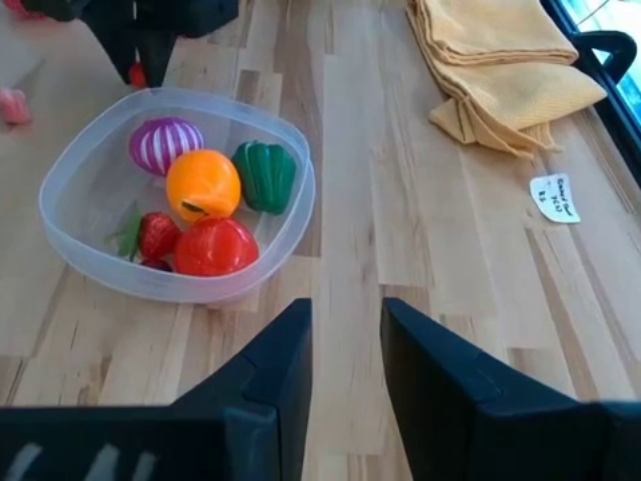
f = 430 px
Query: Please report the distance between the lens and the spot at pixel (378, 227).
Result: 35.7 cm
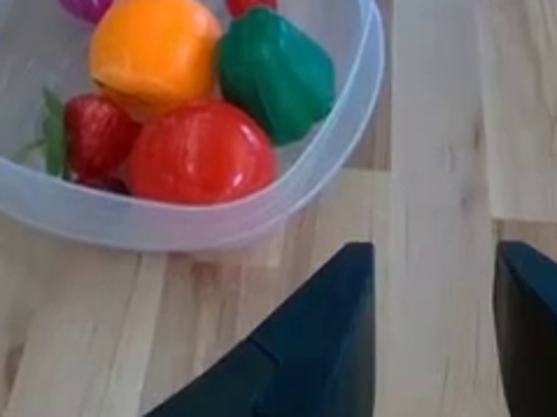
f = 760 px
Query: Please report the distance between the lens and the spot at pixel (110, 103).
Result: 30.5 cm
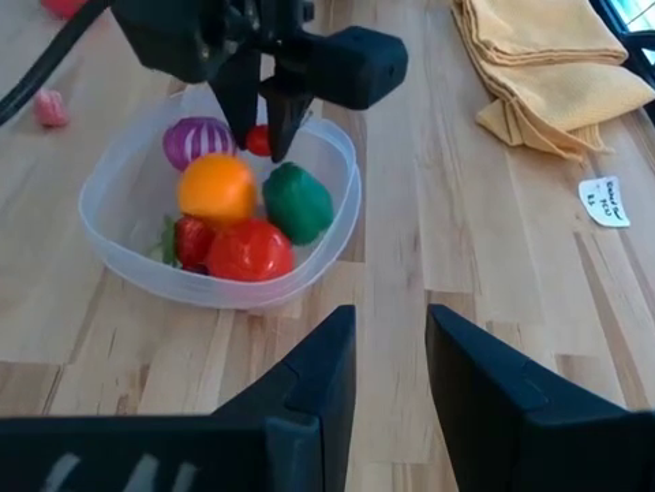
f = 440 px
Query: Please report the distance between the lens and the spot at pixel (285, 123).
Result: 30.8 cm
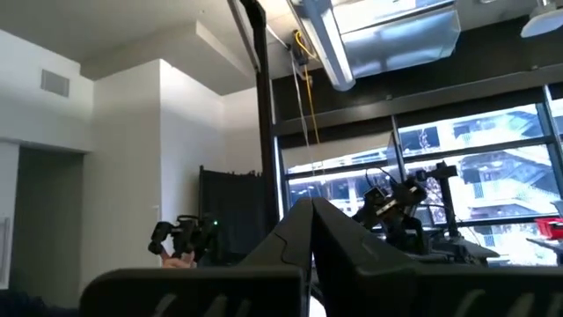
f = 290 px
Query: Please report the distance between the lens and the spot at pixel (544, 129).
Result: 309.4 cm
